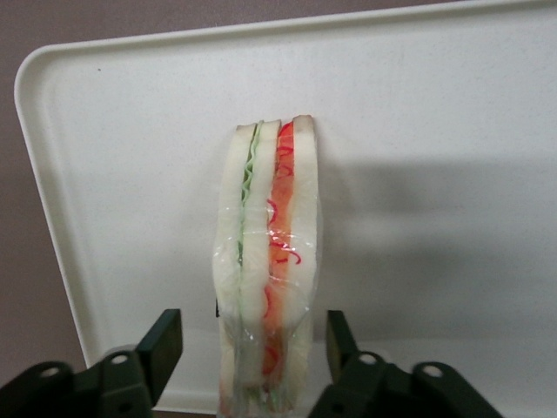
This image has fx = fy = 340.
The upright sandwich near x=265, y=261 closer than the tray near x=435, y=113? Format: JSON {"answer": true}
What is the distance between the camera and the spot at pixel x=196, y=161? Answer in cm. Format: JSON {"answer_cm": 21.3}
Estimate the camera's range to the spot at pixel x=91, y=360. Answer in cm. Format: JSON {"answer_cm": 26.4}
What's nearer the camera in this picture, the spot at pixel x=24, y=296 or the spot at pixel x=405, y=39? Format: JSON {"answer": "spot at pixel x=405, y=39"}
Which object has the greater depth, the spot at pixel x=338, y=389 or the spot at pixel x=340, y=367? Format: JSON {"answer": "spot at pixel x=340, y=367"}
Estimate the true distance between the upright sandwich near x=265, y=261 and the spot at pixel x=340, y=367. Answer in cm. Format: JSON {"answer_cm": 5.1}
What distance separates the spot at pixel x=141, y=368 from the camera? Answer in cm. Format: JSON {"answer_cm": 10.8}
